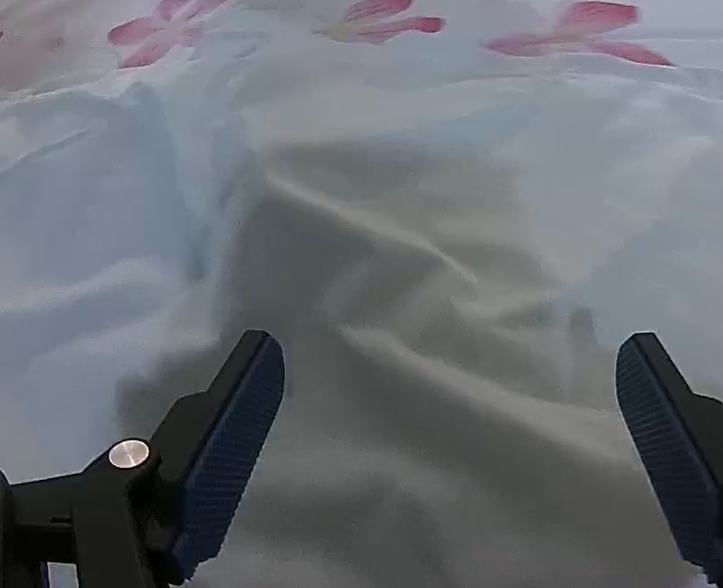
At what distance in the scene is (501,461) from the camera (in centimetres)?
13.5

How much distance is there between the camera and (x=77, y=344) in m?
0.18

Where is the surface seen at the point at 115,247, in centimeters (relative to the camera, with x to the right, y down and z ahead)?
(-9.3, -1.4, 20.0)

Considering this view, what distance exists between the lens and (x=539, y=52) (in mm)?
235

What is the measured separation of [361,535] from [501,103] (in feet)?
0.55

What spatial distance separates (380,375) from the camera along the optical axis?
15.6cm

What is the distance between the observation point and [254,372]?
0.363 feet

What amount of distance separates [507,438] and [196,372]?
91mm

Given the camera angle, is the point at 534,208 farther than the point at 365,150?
No

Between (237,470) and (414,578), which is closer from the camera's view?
(237,470)

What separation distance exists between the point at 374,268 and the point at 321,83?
0.11 metres

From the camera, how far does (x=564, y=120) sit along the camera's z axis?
0.664 feet

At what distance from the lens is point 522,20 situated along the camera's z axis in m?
0.26

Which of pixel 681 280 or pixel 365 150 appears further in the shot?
pixel 365 150

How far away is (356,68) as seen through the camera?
24.1 cm

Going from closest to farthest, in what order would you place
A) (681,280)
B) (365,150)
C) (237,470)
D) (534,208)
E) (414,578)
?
(237,470) < (414,578) < (681,280) < (534,208) < (365,150)

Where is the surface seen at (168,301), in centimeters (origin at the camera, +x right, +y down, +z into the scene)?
(-6.5, 0.4, 18.3)

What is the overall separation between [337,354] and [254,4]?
0.834ft

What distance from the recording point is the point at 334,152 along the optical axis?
206 millimetres

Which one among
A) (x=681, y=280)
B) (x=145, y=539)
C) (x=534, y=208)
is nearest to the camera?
(x=145, y=539)

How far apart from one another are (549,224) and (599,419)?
0.222 ft

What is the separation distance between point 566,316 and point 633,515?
6.0 cm

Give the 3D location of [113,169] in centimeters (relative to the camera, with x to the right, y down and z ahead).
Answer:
(-10.5, -4.7, 21.8)
